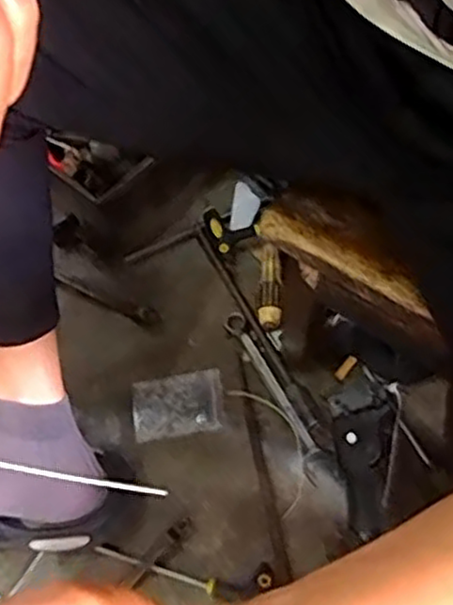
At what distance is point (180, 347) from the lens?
0.803 meters

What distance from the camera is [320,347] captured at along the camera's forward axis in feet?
2.549

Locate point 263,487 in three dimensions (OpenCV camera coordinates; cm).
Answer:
(3.7, 18.3, 71.7)

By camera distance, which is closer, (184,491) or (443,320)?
(443,320)

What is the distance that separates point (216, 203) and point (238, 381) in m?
0.235

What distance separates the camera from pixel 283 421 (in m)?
0.752

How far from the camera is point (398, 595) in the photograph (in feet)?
0.823

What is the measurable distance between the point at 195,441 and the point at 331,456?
142 millimetres

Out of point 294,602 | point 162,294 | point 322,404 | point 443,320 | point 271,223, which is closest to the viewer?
point 294,602

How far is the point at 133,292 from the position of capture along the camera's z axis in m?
0.859

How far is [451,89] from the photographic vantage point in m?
0.379

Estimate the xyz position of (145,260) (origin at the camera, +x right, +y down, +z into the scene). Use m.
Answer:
(-0.101, -0.053, 0.882)

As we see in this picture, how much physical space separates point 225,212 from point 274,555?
40.3 cm

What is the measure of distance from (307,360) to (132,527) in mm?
245

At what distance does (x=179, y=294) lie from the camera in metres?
0.848

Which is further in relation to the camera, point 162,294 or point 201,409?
point 162,294

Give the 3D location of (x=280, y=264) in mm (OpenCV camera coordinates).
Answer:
(62, -43, 811)

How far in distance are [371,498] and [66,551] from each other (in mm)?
297

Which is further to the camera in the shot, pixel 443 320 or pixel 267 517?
pixel 267 517

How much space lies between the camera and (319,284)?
0.602 meters

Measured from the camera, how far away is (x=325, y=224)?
0.544 meters

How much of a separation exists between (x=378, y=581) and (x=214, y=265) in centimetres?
61.4

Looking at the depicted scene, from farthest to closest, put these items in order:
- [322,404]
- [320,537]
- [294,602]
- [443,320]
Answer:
[322,404] → [320,537] → [443,320] → [294,602]
